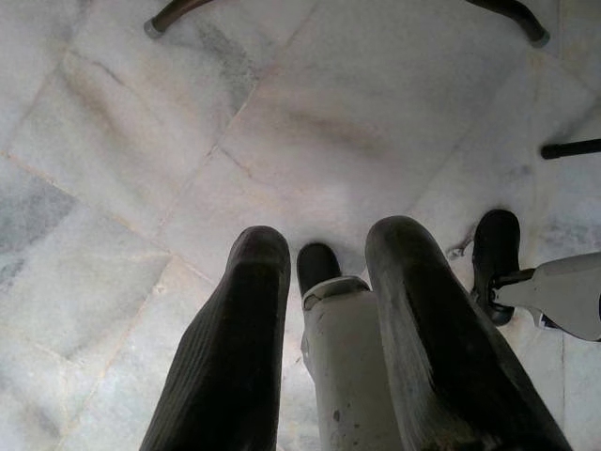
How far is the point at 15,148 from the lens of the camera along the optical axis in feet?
2.026

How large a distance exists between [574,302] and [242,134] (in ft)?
1.675

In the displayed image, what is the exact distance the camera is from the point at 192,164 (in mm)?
625

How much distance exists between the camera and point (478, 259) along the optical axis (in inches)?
24.85

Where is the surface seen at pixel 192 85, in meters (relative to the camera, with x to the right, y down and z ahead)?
(-0.181, -0.228, 0.617)

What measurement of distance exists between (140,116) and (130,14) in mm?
163

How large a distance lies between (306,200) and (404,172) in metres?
0.170

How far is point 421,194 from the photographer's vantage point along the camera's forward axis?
637 millimetres

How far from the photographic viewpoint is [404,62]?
0.622 metres

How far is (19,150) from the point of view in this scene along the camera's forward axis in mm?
618

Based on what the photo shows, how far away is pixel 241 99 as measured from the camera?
62.0 cm

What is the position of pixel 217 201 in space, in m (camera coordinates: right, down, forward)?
(-0.143, -0.040, 0.629)

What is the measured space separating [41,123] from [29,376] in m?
0.426

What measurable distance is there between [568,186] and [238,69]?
593 millimetres

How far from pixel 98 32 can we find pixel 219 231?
378mm

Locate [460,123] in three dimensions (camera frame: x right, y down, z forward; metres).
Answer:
(0.262, -0.171, 0.631)

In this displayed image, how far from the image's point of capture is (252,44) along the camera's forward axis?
24.20 inches

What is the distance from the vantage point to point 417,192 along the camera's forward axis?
0.637m
